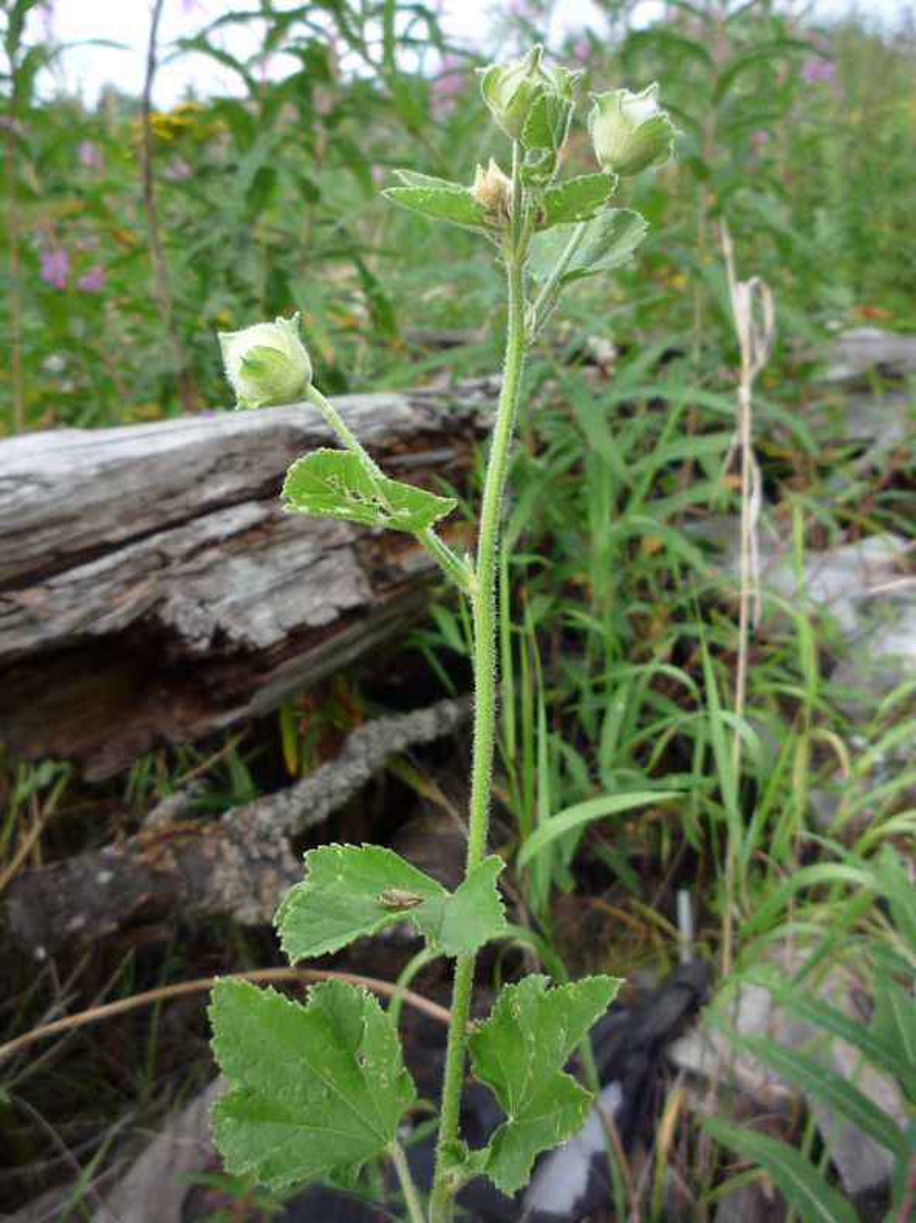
The weathered wood log at [205, 850] nearer to the lens than the hairy green stem at [553, 285]? Return JSON.

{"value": false}

How far would I have to move to get from the point at [330, 920] to the hairy green stem at [553, 285] in a straight line (m)? Return JSON.

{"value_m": 0.116}

I'm checking: the point at [330, 920] further than 0.6m from the camera? Return JSON.

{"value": false}

distance camera the point at [37, 592]
(Unit: m) Return JSON.

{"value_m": 0.412}

In terms of depth, which comes first from the camera: the point at [299, 918] or the point at [19, 811]? Return JSON.

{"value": "point at [299, 918]"}

Not the pixel distance, the real one: how far is the point at [19, 811] from the weathered wood log at [205, 850] (m)? Return JSON.

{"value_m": 0.062}

